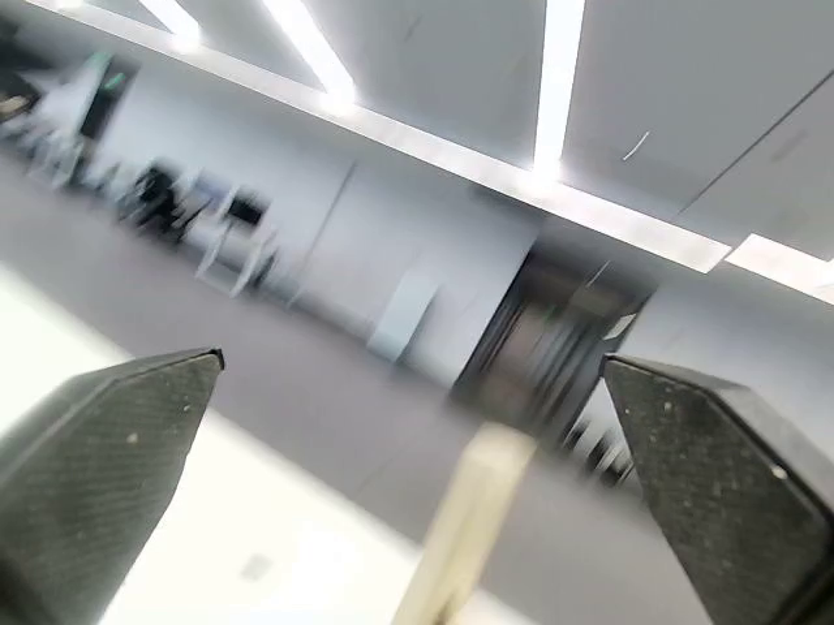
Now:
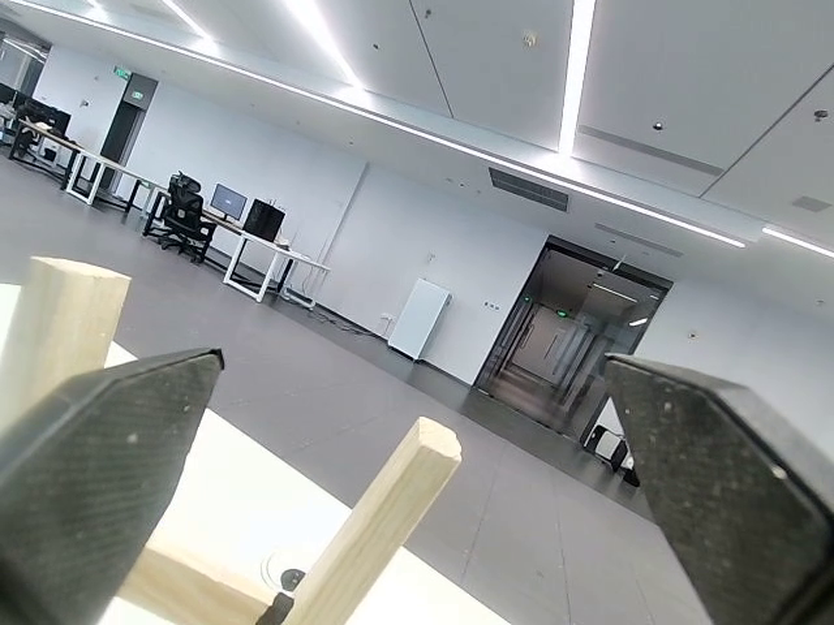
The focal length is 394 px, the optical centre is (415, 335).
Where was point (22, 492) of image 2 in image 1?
on the gripper
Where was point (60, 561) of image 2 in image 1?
on the gripper
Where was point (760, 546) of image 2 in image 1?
on the gripper
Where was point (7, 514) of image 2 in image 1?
on the gripper
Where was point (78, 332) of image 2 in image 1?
out of view
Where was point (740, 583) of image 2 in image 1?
on the gripper
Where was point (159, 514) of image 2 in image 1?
on the gripper
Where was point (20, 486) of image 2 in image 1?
on the gripper
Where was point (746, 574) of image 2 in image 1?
on the gripper
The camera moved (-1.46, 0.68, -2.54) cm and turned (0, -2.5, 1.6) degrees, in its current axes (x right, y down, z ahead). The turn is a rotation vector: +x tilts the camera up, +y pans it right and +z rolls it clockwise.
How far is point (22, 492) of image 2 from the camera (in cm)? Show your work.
Same point in image 1: it moves with the camera, so can't triangulate
Depth ≈ 5.5 cm
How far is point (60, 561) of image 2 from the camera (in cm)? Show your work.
Same point in image 1: it moves with the camera, so can't triangulate
Depth ≈ 6.2 cm
